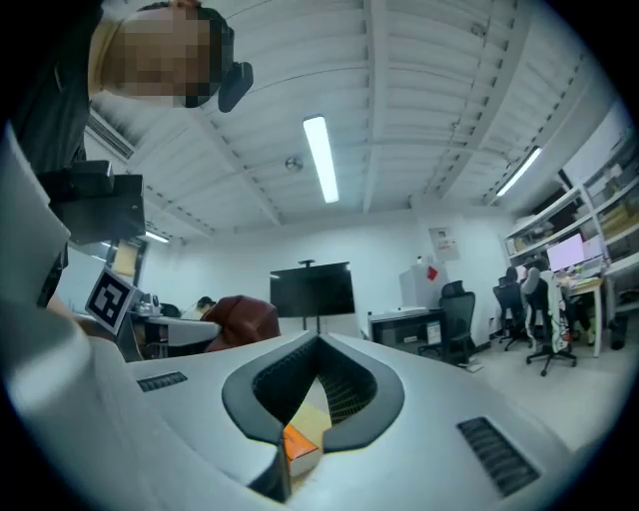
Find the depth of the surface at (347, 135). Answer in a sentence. The depth is 6.4 feet.
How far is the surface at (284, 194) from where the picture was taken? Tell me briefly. Somewhere near 10.5 feet.
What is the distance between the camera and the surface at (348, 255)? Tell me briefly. 11.2 feet.
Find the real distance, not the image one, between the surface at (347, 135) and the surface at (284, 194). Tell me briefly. About 5.9 feet.
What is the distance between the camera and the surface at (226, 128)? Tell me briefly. Looks like 5.4 feet.
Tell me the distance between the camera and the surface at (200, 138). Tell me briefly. 5.5 feet.
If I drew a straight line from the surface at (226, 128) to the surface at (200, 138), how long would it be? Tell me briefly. About 1.7 feet apart.
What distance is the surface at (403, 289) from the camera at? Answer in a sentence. The surface at (403, 289) sits about 9.0 feet away.
